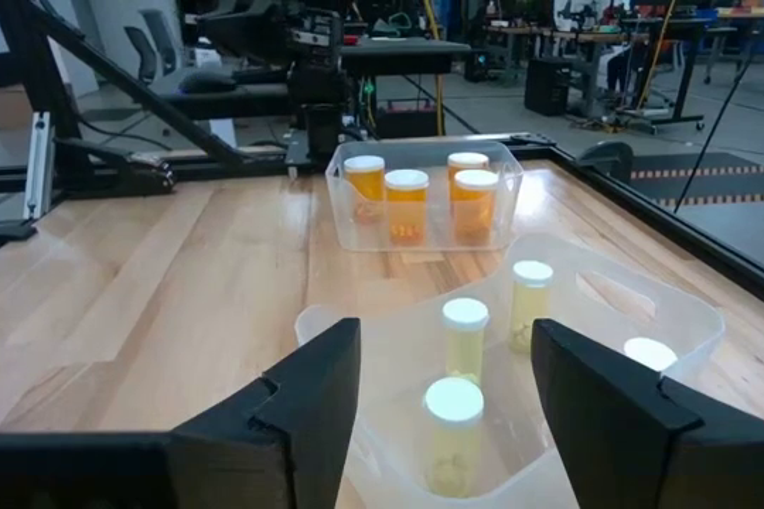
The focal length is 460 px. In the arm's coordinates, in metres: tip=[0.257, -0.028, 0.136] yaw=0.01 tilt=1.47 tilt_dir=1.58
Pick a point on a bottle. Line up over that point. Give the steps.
Bottle: pixel (532, 273)
Spot straight below the gripper: below the picture
Offset right in the picture ≈ 0.075 m
Offset up in the picture ≈ 0.190 m
Picture right, in the arm's axes = (cos(yaw), sin(yaw)) = (cos(0.01), sin(0.01)) = (1.000, 0.010)
Picture up, in the arm's axes = (-sin(yaw), cos(yaw)) = (-0.010, 1.000)
Move = offset right * picture right + offset up * picture up = 0.075 * (1.000, 0.010) + 0.190 * (-0.010, 1.000) = (0.073, 0.191) m
Target = tip + move = (0.257, -0.028) + (0.073, 0.191) = (0.330, 0.163) m
Distance to move = sqrt(0.073^2 + 0.191^2) = 0.204 m
Already lined up (within 0.02 m)? 0.204 >= 0.02, so no
